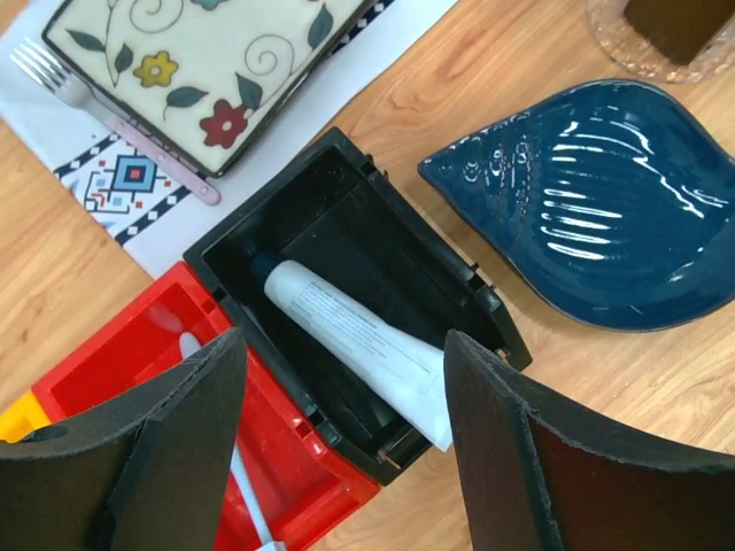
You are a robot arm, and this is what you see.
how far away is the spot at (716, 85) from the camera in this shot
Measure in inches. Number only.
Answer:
13.8
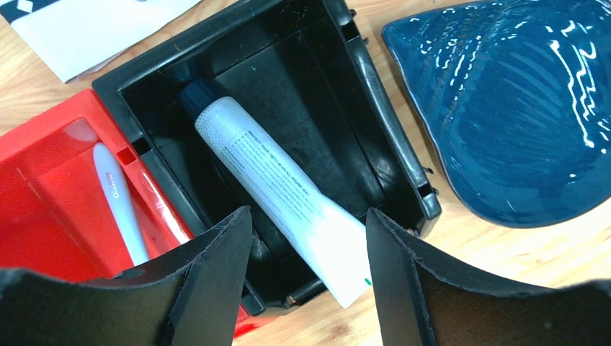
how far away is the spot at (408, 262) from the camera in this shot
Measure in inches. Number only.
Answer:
3.4
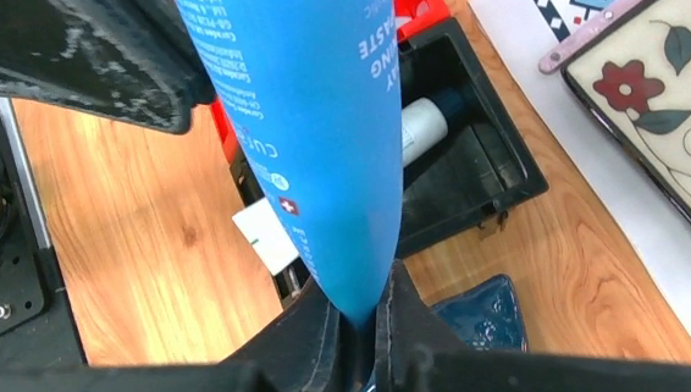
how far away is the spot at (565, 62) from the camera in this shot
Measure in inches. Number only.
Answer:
13.7
